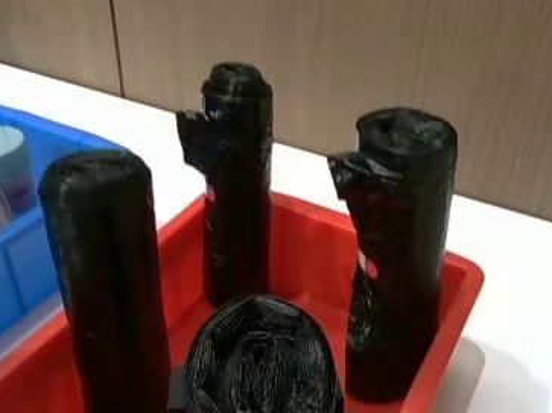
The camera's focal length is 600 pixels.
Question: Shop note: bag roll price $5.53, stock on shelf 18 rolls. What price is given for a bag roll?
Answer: The price given for a bag roll is $5.53.

Question: Distance of the black tube at (x=257, y=368) from the lens? Tell me briefly.
Answer: 14 cm.

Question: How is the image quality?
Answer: The photo is bright enough to see clearly, but it looks a little soft and low in resolution.

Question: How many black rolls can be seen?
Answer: Four black rolls.

Question: Please report the distance between the lens and the surface at (x=9, y=137). Tell me briefly.
Answer: Approximately 41 cm.

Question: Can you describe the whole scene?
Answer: Several shiny black rolls, which look like rolled plastic bags, stand in and around a red bin on a white surface. Part of a blue bin with a pale-topped container in it is at the left. A wood-look panel is behind them.

